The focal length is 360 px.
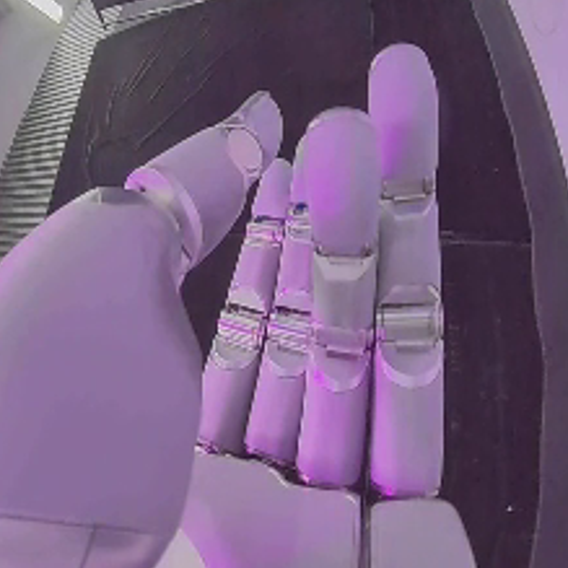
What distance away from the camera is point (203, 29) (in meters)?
1.031

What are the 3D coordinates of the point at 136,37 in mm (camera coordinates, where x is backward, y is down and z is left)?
(-1076, -724, 501)

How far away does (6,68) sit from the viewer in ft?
3.980

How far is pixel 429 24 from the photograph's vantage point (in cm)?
97.4

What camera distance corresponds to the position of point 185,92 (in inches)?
38.30

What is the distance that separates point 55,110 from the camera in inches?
42.71

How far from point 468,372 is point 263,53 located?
2.861ft

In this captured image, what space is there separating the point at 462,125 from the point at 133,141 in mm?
943

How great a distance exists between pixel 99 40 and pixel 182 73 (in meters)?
0.486

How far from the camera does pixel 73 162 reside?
3.224 ft

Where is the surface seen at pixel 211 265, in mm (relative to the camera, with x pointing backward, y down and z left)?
(-802, -33, 166)

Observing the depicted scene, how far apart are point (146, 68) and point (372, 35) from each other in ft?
2.388

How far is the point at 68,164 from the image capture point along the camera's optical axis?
0.984m

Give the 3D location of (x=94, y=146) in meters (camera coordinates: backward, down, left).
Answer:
(-0.981, -0.357, 0.593)

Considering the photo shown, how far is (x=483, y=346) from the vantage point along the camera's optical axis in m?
0.794

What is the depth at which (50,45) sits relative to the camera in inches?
54.59
